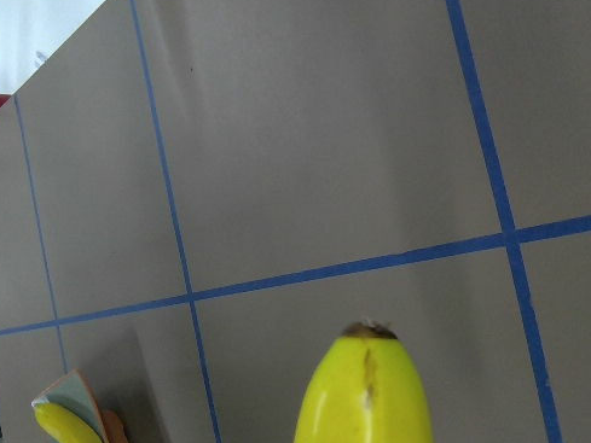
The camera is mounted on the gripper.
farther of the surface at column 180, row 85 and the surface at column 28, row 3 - The surface at column 28, row 3
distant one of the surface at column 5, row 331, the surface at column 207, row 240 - The surface at column 5, row 331
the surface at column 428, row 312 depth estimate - 43.9 cm
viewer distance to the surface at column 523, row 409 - 39.0 cm
